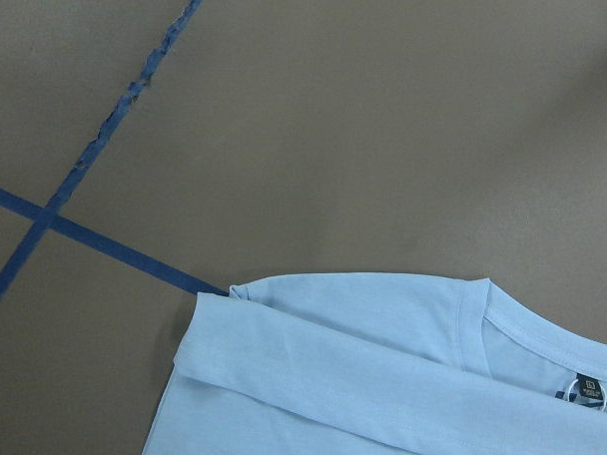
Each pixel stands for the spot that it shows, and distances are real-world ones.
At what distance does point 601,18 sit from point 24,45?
1.530 ft

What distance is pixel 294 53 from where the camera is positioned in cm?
35.5

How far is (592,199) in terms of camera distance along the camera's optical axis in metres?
0.34

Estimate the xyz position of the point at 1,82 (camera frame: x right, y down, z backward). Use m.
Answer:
(-0.211, -0.101, -0.324)

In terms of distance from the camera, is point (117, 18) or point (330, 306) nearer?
point (330, 306)

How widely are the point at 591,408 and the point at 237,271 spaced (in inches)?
9.53

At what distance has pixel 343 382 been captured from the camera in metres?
0.28

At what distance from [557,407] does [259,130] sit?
0.27 metres

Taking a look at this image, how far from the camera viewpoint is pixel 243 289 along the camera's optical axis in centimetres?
29.4

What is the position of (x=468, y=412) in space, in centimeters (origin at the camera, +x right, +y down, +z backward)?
(10.2, 11.4, -28.5)

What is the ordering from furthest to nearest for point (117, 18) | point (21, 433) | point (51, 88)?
point (117, 18) > point (51, 88) > point (21, 433)

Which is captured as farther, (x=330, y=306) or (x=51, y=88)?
(x=51, y=88)

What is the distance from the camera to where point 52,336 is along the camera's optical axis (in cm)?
27.8

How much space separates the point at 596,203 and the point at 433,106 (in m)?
0.14

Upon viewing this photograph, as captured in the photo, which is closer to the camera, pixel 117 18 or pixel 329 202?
pixel 329 202

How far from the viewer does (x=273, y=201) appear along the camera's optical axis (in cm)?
31.8

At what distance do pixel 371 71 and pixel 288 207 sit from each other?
0.427 feet

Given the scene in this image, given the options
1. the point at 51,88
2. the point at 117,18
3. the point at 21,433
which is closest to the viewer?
the point at 21,433

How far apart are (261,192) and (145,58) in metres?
0.13

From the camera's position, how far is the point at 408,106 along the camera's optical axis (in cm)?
35.1

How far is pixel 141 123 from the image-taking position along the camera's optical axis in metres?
0.33

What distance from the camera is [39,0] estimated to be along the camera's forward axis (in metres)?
0.35

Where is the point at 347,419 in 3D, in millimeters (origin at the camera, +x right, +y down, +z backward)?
(26, 115, -277)
